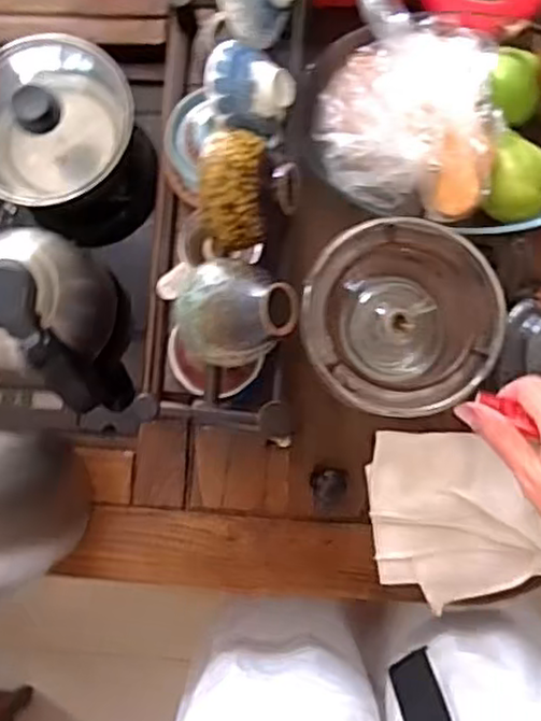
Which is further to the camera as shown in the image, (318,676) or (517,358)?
(318,676)

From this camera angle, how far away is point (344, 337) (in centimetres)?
67.3

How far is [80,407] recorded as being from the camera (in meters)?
0.67

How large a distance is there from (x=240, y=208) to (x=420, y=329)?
0.27 metres

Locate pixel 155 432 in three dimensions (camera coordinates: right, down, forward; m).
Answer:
(-0.110, 0.067, 0.714)

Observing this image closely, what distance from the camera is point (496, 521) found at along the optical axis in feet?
2.23

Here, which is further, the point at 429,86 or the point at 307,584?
the point at 307,584

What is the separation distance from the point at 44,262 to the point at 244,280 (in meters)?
0.23

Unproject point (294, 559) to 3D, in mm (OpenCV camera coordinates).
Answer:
(21, 181, 706)

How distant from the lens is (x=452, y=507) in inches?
26.62

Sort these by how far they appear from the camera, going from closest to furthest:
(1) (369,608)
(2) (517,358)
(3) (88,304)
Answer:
(2) (517,358)
(3) (88,304)
(1) (369,608)

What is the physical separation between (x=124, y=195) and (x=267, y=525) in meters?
0.36

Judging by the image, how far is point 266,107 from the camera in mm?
529

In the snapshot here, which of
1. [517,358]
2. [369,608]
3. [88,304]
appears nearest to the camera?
[517,358]

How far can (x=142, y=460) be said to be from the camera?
2.341 ft

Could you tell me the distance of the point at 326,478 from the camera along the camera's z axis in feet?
2.18

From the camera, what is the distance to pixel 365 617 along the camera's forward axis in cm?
107.3

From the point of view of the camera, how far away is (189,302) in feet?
1.61

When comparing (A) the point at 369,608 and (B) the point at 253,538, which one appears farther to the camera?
(A) the point at 369,608

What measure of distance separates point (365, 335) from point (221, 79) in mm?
270

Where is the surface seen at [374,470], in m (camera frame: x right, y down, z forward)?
(0.094, 0.098, 0.688)

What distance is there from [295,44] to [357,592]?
480 mm

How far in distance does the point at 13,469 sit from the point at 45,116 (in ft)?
1.02
